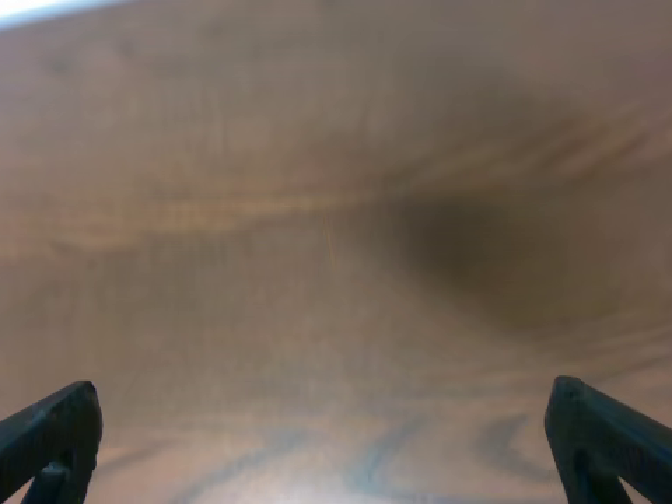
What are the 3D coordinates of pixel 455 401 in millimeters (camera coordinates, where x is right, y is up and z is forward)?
(85, -106, 326)

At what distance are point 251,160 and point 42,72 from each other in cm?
30.9

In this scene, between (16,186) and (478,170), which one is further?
(16,186)

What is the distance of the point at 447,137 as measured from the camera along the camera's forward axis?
1.323ft

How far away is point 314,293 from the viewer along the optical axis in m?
0.371

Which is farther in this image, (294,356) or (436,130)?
(436,130)

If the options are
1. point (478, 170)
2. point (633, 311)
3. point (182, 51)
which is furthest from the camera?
point (182, 51)

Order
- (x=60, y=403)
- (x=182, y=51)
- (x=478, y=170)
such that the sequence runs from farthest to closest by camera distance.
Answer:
(x=182, y=51) → (x=478, y=170) → (x=60, y=403)

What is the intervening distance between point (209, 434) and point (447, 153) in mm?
302

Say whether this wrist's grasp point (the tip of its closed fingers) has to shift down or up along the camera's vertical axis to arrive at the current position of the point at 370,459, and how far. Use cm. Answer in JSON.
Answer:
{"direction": "down", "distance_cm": 11.2}

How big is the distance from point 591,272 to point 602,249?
0.81 inches

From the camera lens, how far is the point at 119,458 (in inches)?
13.68

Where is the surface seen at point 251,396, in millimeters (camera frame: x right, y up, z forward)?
(-66, -112, 349)

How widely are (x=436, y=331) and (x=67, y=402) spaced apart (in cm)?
29.3

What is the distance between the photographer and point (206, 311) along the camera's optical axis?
1.248 feet

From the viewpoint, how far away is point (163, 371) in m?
0.368

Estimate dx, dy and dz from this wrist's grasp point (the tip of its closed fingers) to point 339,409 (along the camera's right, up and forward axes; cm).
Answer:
(0.6, -8.2, 24.1)

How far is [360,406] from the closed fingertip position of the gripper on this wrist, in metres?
0.254

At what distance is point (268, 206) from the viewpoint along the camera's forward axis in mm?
407

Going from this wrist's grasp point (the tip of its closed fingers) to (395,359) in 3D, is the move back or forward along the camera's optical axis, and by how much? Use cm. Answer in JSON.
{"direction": "forward", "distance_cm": 24.8}

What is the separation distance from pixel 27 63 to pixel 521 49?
0.556 m

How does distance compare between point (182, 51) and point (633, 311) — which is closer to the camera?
point (633, 311)

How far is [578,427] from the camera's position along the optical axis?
86 mm

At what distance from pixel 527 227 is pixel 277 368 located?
22.6 centimetres

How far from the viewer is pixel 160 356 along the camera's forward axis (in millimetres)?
372

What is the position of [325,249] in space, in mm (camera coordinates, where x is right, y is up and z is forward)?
(-9, 2, 383)

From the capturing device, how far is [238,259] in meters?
0.393
